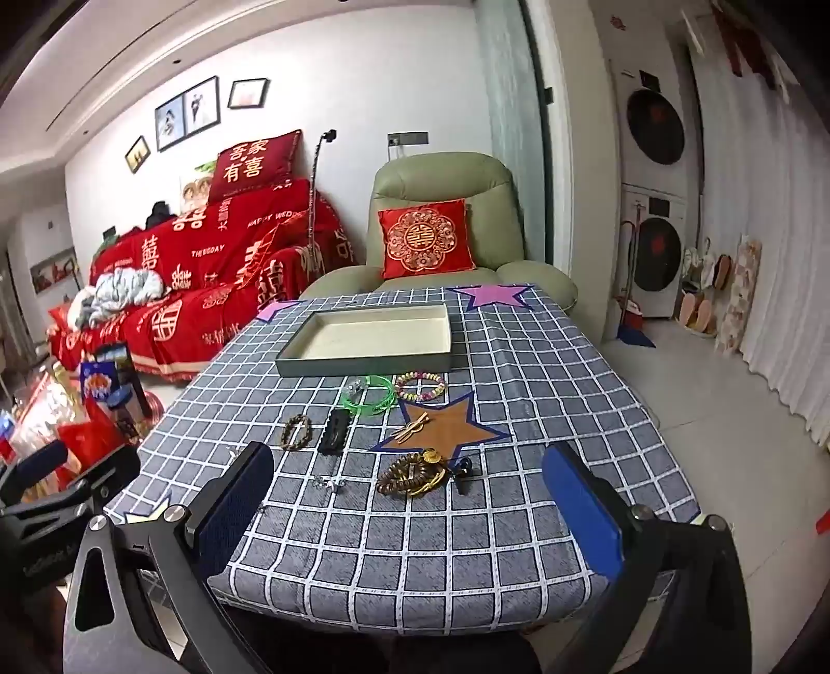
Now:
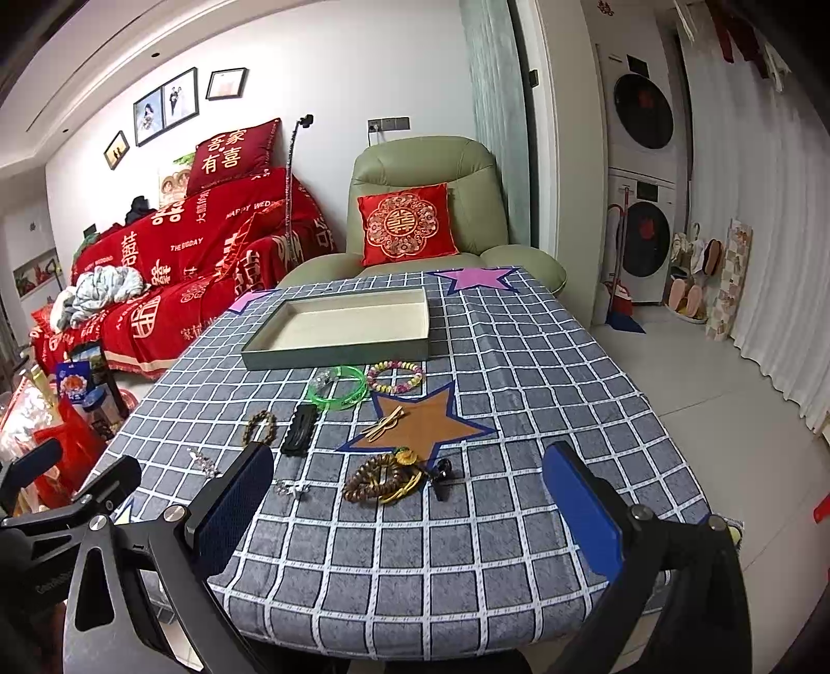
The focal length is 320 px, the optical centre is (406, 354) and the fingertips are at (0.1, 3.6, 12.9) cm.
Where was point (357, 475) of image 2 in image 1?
[389, 471]
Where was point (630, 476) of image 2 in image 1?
[627, 477]
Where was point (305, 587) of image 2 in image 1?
[342, 568]
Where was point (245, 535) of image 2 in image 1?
[286, 525]
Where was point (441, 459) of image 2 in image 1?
[462, 458]
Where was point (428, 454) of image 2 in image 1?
[450, 454]
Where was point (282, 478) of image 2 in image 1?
[320, 474]
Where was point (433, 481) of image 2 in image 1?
[455, 477]
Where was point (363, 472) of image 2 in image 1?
[395, 469]
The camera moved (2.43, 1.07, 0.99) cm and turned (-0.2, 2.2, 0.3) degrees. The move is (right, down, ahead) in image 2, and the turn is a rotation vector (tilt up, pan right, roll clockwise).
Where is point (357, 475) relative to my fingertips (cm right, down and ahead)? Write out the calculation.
In image 1: (389, 471)
Lens distortion: too large to triangulate
Depth by eye ≈ 27.8 cm
Right of the camera ≈ -4.5 cm
Down from the camera ≈ 11.2 cm
Offset = (right, down, depth) − fingertips = (-4.5, 11.2, 27.8) − (0.1, 3.6, 12.9) = (-4.6, 7.6, 14.9) cm
If I closed now, would that point be between the fingertips? no
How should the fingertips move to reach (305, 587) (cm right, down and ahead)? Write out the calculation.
In image 1: (342, 568)
Lens distortion: too large to triangulate
Depth by eye ≈ 19.2 cm
Right of the camera ≈ -7.9 cm
Down from the camera ≈ 18.3 cm
Offset = (right, down, depth) − fingertips = (-7.9, 18.3, 19.2) − (0.1, 3.6, 12.9) = (-8.0, 14.7, 6.3) cm
If I closed now, would that point be between the fingertips? no
